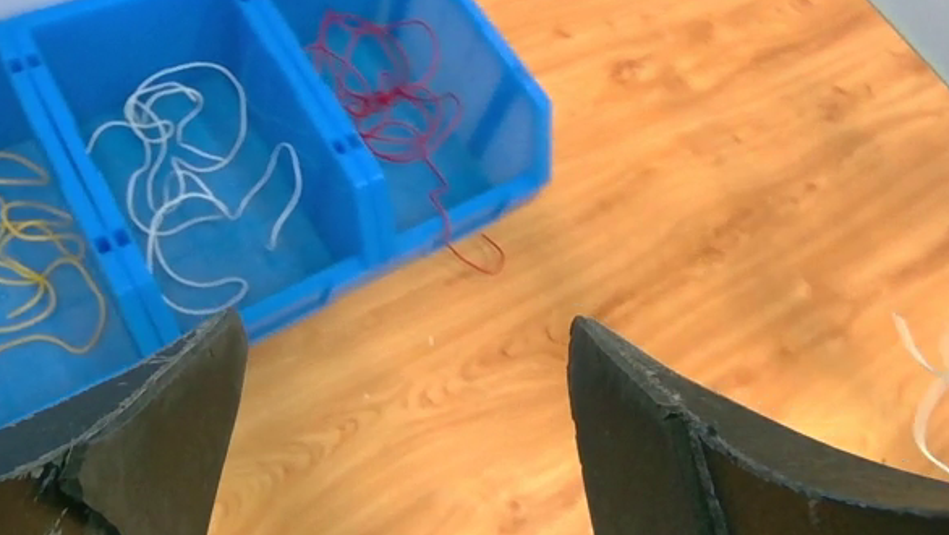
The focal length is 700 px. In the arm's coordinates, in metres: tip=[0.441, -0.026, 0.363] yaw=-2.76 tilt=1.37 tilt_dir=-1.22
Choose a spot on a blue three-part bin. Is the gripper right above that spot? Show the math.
Blue three-part bin: at (12, 86)
Where the gripper would land: (317, 516)
Gap right in the picture: about -0.207 m
Gap up in the picture: about 0.228 m
Picture right, in the arm's axes = (cos(yaw), sin(yaw)) = (cos(-2.76), sin(-2.76)) = (-0.928, -0.372)
Picture up, in the arm's axes = (-sin(yaw), cos(yaw)) = (0.372, -0.928)
Move = gap right * picture right + gap up * picture up = -0.207 * (-0.928, -0.372) + 0.228 * (0.372, -0.928) = (0.277, -0.135) m
Goal = tip + move = (0.441, -0.026) + (0.277, -0.135) = (0.718, -0.161) m
Length of the move = sqrt(0.277^2 + (-0.135)^2) = 0.308 m
Lined up (within 0.02 m)? 0.308 >= 0.02, so no
